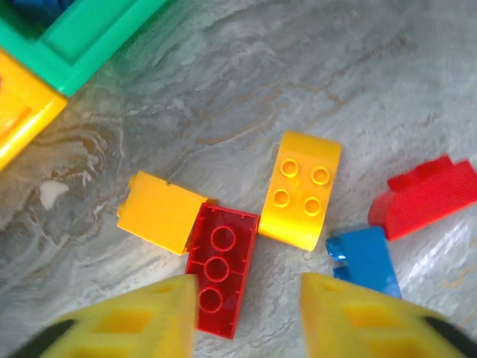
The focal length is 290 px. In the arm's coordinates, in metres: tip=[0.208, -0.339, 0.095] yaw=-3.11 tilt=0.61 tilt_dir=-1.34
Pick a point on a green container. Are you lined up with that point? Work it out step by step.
Green container: at (65, 52)
Spot straight below the gripper: (265, 260)
Error right in the image ≈ -0.102 m
Error up in the image ≈ 0.113 m
Image right, in the arm's axes = (cos(yaw), sin(yaw)) = (cos(-3.11), sin(-3.11)) = (-1.000, -0.032)
Image up, in the arm's axes = (-sin(yaw), cos(yaw)) = (0.032, -1.000)
Move = error right × image right + error up × image up = -0.102 × (-1.000, -0.032) + 0.113 × (0.032, -1.000) = (0.106, -0.110) m
New position = tip + move = (0.208, -0.339) + (0.106, -0.110) = (0.314, -0.449) m
Distance to move = √(0.106² + (-0.110)²) = 0.153 m
Lined up (within 0.02 m)? 0.153 ≥ 0.02, so no
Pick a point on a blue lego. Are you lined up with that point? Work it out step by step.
Blue lego: at (360, 253)
Spot straight below the gripper: (265, 260)
Error right in the image ≈ 0.047 m
Error up in the image ≈ 0.007 m
Image right, in the arm's axes = (cos(yaw), sin(yaw)) = (cos(-3.11), sin(-3.11)) = (-1.000, -0.032)
Image up, in the arm's axes = (-sin(yaw), cos(yaw)) = (0.032, -1.000)
Move = error right × image right + error up × image up = 0.047 × (-1.000, -0.032) + 0.007 × (0.032, -1.000) = (-0.047, -0.009) m
New position = tip + move = (0.208, -0.339) + (-0.047, -0.009) = (0.161, -0.348) m
Distance to move = √((-0.047)² + (-0.009)²) = 0.048 m
Lined up (within 0.02 m)? 0.048 ≥ 0.02, so no
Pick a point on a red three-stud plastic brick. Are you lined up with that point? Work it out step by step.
Red three-stud plastic brick: at (224, 233)
Spot straight below the gripper: (265, 260)
Error right in the image ≈ -0.019 m
Error up in the image ≈ 0.017 m
Image right, in the arm's axes = (cos(yaw), sin(yaw)) = (cos(-3.11), sin(-3.11)) = (-1.000, -0.032)
Image up, in the arm's axes = (-sin(yaw), cos(yaw)) = (0.032, -1.000)
Move = error right × image right + error up × image up = -0.019 × (-1.000, -0.032) + 0.017 × (0.032, -1.000) = (0.020, -0.016) m
New position = tip + move = (0.208, -0.339) + (0.020, -0.016) = (0.228, -0.355) m
Distance to move = √(0.020² + (-0.016)²) = 0.026 m
Lined up (within 0.02 m)? 0.026 ≥ 0.02, so no
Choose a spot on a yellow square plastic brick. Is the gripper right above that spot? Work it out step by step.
Yellow square plastic brick: at (305, 168)
Spot straight below the gripper: (265, 260)
Error right in the image ≈ 0.024 m
Error up in the image ≈ 0.050 m
Image right, in the arm's axes = (cos(yaw), sin(yaw)) = (cos(-3.11), sin(-3.11)) = (-1.000, -0.032)
Image up, in the arm's axes = (-sin(yaw), cos(yaw)) = (0.032, -1.000)
Move = error right × image right + error up × image up = 0.024 × (-1.000, -0.032) + 0.050 × (0.032, -1.000) = (-0.022, -0.051) m
New position = tip + move = (0.208, -0.339) + (-0.022, -0.051) = (0.186, -0.390) m
Distance to move = √((-0.022)² + (-0.051)²) = 0.056 m
Lined up (within 0.02 m)? 0.056 ≥ 0.02, so no
